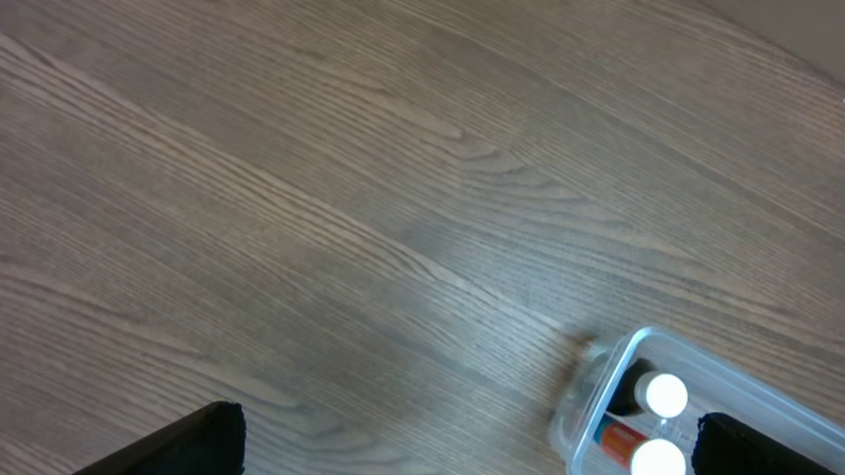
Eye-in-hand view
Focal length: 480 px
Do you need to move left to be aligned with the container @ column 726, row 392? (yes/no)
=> no
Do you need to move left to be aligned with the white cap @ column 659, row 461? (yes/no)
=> no
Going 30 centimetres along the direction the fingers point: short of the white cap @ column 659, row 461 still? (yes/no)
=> no
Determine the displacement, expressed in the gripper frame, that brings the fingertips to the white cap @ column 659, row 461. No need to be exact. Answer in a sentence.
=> In the end effector's own frame, reaching the white cap @ column 659, row 461 takes a move of 12 centimetres right, 17 centimetres down and 14 centimetres forward.
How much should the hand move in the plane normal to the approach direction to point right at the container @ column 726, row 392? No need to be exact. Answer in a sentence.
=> To center the container @ column 726, row 392 on the tool axis, the gripper moves 24 centimetres right and 23 centimetres down.
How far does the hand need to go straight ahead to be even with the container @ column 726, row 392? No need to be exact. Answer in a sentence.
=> The gripper's remaining advance to be level with the container @ column 726, row 392 is 27 centimetres.
